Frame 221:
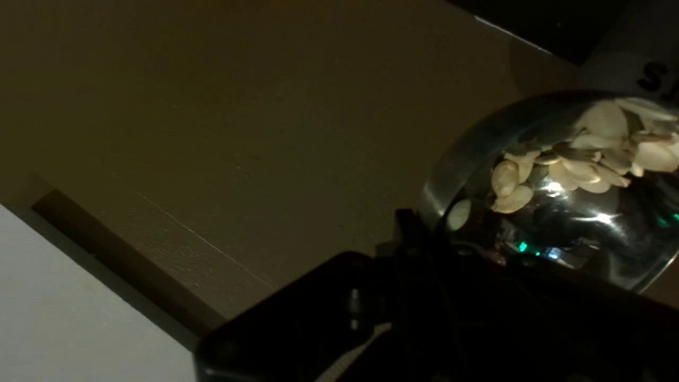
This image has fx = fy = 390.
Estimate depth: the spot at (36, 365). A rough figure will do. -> Along the camera's viewing axis, the spot at (36, 365) is 464 mm out.
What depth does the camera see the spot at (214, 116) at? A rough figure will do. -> The depth of the spot at (214, 116) is 536 mm.
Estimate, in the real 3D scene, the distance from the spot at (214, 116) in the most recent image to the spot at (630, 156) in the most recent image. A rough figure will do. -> The spot at (214, 116) in the most recent image and the spot at (630, 156) in the most recent image sit about 490 mm from each other.
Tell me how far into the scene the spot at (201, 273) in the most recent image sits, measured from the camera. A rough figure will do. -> Measured from the camera, the spot at (201, 273) in the most recent image is 494 mm away.
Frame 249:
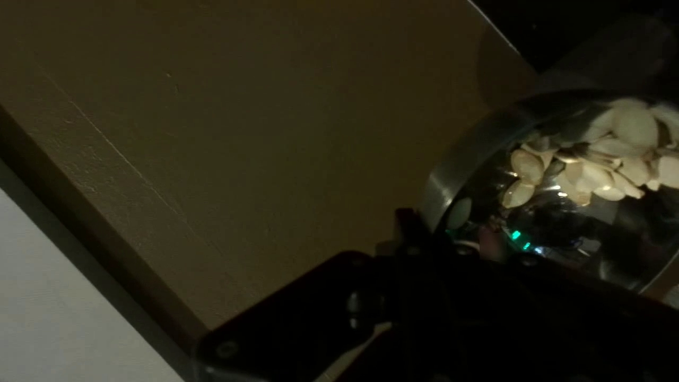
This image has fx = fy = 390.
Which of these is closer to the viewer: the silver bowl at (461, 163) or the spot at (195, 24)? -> Of the silver bowl at (461, 163) and the spot at (195, 24), nearest the camera position is the silver bowl at (461, 163).
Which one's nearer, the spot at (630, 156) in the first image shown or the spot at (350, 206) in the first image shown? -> Between the spot at (630, 156) in the first image shown and the spot at (350, 206) in the first image shown, the one more in the foreground is the spot at (630, 156) in the first image shown.
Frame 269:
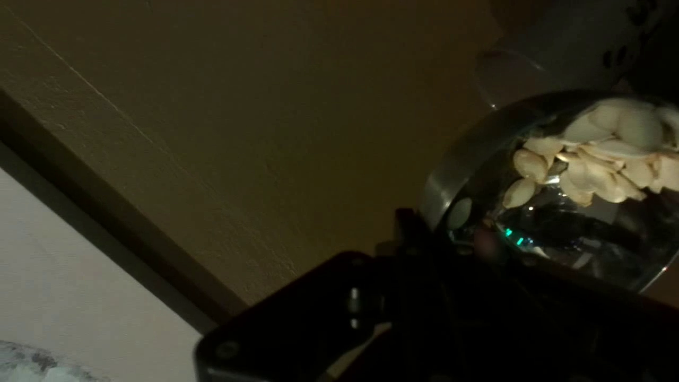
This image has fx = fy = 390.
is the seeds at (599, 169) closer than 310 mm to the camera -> yes
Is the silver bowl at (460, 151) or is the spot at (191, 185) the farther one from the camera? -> Of the silver bowl at (460, 151) and the spot at (191, 185), the more remote from the camera is the spot at (191, 185).
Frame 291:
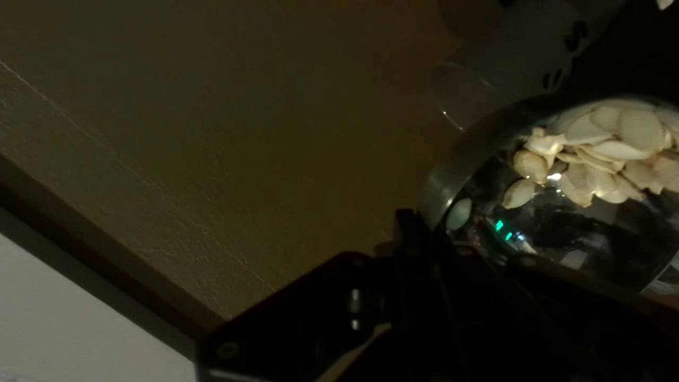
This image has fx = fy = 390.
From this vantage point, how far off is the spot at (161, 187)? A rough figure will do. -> The camera sees the spot at (161, 187) at a depth of 392 mm.
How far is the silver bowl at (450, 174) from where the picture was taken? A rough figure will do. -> In this image, the depth of the silver bowl at (450, 174) is roughly 146 mm.
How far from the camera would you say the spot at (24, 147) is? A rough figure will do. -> The depth of the spot at (24, 147) is 356 mm.
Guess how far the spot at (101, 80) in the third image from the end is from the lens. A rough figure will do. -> Along the camera's viewing axis, the spot at (101, 80) in the third image from the end is 458 mm out.
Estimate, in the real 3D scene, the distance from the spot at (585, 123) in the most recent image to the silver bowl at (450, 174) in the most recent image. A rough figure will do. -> A straight line from the spot at (585, 123) in the most recent image to the silver bowl at (450, 174) in the most recent image would be 55 mm long.
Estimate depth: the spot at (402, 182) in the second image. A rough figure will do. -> The estimated depth of the spot at (402, 182) in the second image from the camera is 458 mm.
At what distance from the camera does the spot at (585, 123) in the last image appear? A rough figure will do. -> The spot at (585, 123) in the last image lies at roughly 147 mm from the camera.
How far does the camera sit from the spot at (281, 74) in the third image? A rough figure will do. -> The image puts the spot at (281, 74) in the third image at a depth of 413 mm.
